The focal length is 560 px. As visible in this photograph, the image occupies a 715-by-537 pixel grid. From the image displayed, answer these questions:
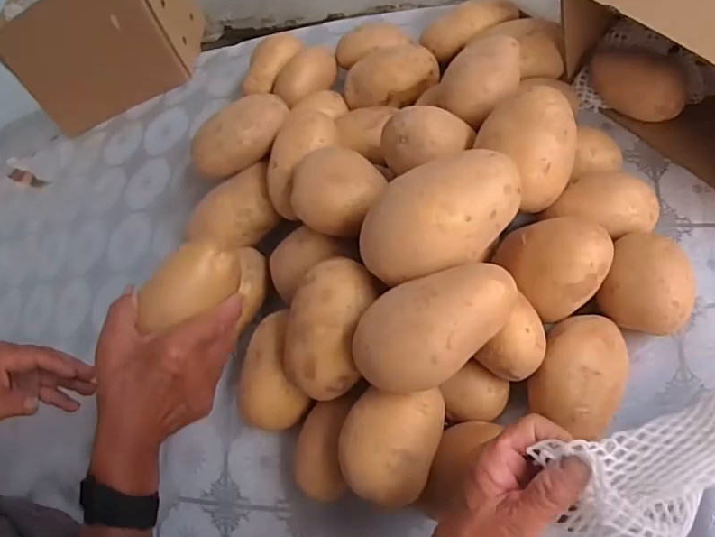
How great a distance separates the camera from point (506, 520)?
0.265 m

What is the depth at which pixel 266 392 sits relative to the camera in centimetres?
45.1

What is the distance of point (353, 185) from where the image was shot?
444 mm

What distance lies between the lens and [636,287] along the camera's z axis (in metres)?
0.381

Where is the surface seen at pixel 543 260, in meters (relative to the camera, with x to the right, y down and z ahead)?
(0.136, -0.007, 0.391)

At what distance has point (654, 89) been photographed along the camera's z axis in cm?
47.2

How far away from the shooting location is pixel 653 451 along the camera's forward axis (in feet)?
0.885

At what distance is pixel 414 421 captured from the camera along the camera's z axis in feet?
1.201

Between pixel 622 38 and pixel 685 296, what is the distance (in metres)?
0.296

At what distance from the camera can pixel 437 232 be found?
0.365m

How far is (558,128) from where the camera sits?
407 millimetres

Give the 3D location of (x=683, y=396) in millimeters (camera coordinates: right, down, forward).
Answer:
(263, 105, 388)

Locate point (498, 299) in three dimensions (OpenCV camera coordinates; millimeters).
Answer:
(90, 20, 346)

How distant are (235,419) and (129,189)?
0.382 meters
